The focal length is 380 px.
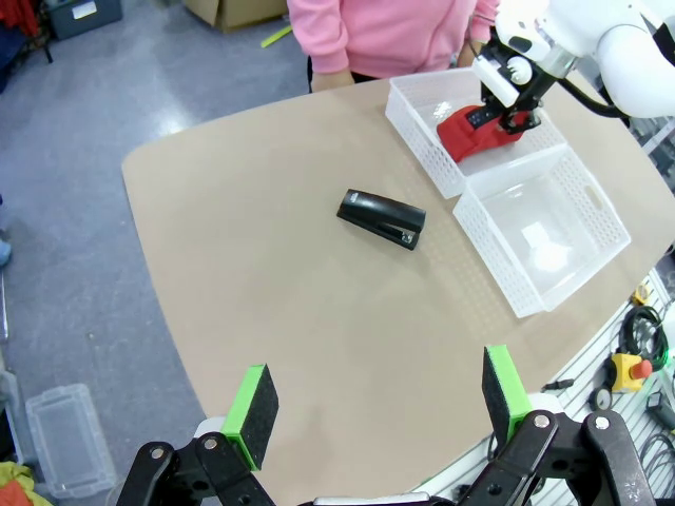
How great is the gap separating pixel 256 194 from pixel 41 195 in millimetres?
1575

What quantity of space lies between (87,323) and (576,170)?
5.262 ft

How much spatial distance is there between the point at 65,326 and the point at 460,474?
144.2 cm

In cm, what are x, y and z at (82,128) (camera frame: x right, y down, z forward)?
(-132.4, -67.9, 159.2)

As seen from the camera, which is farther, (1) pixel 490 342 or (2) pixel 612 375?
(2) pixel 612 375

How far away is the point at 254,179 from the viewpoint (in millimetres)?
537

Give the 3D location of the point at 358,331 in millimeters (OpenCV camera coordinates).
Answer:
(24, 91, 475)

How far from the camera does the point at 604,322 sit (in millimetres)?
550

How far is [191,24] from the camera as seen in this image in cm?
201.7

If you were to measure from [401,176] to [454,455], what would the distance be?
413mm

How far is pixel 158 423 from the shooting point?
3.792ft

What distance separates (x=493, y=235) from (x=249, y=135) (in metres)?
0.39

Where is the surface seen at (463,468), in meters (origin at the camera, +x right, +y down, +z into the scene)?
(0.205, 0.343, 0.541)

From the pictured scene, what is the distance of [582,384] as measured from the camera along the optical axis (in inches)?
25.43

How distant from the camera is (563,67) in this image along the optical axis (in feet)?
1.36

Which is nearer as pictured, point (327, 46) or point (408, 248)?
point (408, 248)

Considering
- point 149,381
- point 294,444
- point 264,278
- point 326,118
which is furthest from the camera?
point 149,381

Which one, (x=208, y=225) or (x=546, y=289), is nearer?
(x=208, y=225)

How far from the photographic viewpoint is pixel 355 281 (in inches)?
19.69

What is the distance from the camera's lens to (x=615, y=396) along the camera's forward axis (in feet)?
2.10

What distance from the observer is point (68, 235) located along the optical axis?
1.36m

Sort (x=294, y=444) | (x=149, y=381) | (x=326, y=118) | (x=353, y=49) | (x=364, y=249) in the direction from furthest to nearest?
(x=149, y=381), (x=353, y=49), (x=326, y=118), (x=364, y=249), (x=294, y=444)

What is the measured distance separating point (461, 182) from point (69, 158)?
1.83 m
